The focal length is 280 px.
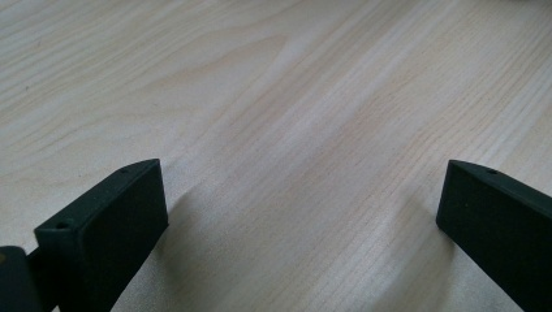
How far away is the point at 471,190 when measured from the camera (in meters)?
0.085

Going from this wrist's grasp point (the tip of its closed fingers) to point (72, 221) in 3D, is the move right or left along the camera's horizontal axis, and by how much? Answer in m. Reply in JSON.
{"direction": "left", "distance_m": 0.055}

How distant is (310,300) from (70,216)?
3.85 inches

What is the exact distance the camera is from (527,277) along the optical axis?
0.227 feet

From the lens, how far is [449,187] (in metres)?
0.094

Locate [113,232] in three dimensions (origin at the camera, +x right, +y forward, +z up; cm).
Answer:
(-4.2, 7.3, -2.0)

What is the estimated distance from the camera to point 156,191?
93 millimetres

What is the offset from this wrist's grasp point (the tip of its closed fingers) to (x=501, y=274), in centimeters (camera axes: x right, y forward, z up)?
(5.1, -3.8, -2.5)

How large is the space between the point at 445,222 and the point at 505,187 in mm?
29

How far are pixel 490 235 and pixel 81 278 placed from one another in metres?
0.106

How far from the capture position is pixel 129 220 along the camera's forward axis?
7.9cm

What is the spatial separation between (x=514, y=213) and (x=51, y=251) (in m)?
0.110

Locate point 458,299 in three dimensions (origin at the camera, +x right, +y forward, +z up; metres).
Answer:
(0.080, 0.123, -0.063)

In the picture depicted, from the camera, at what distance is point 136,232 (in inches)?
3.23

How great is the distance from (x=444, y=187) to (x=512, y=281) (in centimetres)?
3.4

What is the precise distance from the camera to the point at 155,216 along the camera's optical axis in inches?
3.61

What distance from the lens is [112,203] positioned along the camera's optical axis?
7.1 cm

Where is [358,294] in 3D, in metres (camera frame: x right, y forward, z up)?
(0.036, 0.123, -0.060)

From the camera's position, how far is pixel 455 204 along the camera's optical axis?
9.2cm
